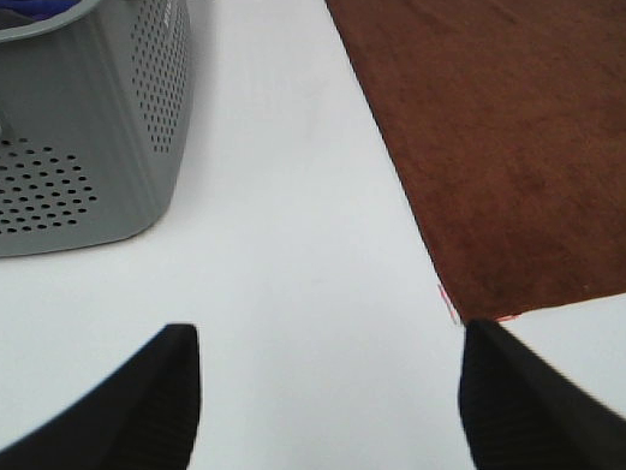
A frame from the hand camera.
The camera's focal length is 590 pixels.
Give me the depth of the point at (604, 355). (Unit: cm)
38.4 cm.
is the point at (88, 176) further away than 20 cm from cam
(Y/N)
Y
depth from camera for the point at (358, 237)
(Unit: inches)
The depth is 17.7 in.
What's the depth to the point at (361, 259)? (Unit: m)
I'd say 0.438 m.
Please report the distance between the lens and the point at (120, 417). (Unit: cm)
Its depth is about 8.3 cm.
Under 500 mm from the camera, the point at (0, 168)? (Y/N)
Y
